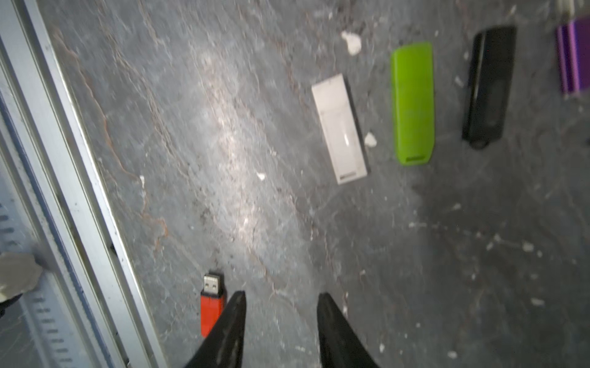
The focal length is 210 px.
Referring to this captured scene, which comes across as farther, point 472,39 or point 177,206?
point 177,206

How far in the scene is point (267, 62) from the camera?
12.6 cm

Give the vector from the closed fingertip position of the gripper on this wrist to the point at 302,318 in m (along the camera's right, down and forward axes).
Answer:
(0.013, 0.047, 0.067)

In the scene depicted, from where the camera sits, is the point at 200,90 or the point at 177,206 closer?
the point at 200,90

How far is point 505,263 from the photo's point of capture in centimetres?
13.1

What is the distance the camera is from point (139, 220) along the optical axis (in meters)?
0.164

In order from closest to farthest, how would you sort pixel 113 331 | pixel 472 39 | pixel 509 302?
pixel 472 39
pixel 509 302
pixel 113 331

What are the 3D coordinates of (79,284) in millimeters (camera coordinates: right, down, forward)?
(-186, 84, 187)

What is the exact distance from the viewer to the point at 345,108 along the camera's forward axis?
11.7cm

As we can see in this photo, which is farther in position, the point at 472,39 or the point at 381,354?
the point at 381,354

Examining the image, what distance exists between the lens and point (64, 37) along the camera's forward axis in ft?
0.462

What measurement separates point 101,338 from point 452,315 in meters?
0.303

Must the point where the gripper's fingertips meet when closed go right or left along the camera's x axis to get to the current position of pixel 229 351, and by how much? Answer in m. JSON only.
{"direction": "left", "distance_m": 0.021}

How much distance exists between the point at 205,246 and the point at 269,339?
0.296ft

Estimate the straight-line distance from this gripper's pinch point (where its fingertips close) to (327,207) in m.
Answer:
0.064

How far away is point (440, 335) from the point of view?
14.9cm

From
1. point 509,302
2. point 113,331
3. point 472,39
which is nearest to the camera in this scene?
point 472,39

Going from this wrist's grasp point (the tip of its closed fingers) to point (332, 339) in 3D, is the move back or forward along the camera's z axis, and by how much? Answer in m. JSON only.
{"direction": "back", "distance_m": 0.021}

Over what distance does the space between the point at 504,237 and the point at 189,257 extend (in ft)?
0.710

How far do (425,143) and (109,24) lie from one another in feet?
0.682

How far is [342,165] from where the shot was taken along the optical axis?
0.125m

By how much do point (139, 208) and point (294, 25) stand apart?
0.163 metres

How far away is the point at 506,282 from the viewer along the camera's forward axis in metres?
0.134

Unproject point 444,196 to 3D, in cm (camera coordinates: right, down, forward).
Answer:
(9.9, 0.7, 12.8)

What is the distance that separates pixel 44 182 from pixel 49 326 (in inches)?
5.50

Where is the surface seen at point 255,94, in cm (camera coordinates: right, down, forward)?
(-1.9, -5.3, 13.1)

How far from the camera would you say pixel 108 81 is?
143mm
